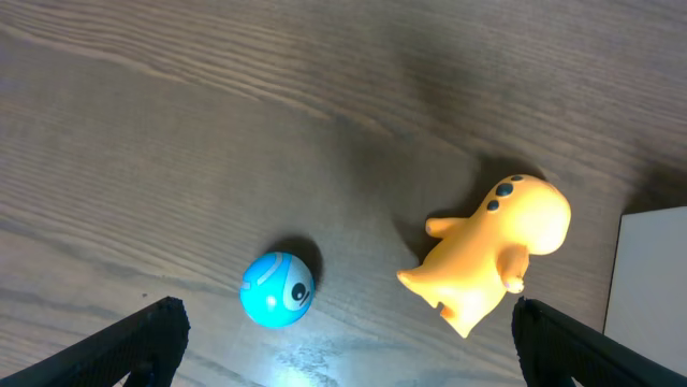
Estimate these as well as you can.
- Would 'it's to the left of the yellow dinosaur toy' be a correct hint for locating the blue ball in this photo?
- yes
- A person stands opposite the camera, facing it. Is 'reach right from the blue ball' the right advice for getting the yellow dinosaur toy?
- no
